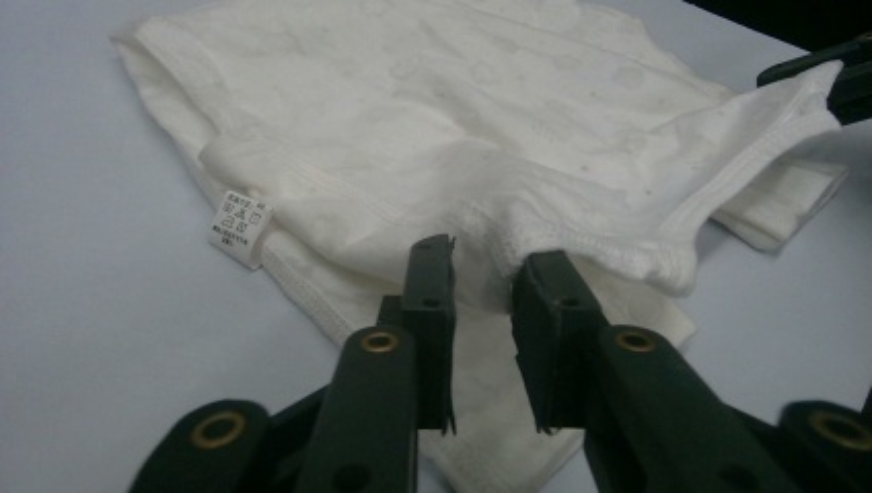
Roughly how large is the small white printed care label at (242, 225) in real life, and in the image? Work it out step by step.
Actual span: about 1.9 cm
Endpoints: (232, 256), (252, 199)
Apparent span = sqrt((252 - 232)^2 + (256 - 199)^2) = 60 px
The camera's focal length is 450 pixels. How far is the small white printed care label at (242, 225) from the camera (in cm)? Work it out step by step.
Distance from the camera = focal length * actual span / apparent span = 450 * 1.9 / 60 = 14.2 cm
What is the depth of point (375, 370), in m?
0.063
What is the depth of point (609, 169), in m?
0.181
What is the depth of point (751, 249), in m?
0.189
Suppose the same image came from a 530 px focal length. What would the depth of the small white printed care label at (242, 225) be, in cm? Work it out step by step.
Distance from the camera = focal length * actual span / apparent span = 530 * 1.9 / 60 = 16.8 cm
